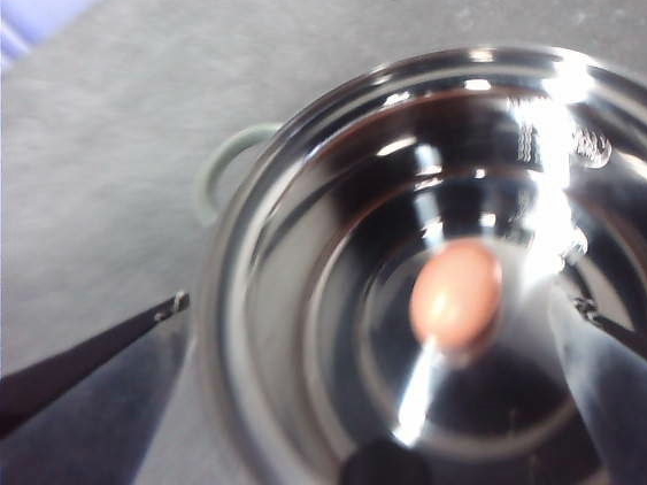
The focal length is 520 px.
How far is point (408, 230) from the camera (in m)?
0.311
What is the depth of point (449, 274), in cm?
26.0
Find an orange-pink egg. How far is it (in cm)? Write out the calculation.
Location: (457, 292)
Edges: (433, 348), (482, 243)
Size in the image = sqrt((482 - 433)^2 + (348 - 243)^2) = 116 px
Actual size ≈ 5.9 cm
Depth = focal length * actual size / size in the image = 520 * 5.9 / 116 = 26.4 cm
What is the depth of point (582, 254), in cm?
29.2
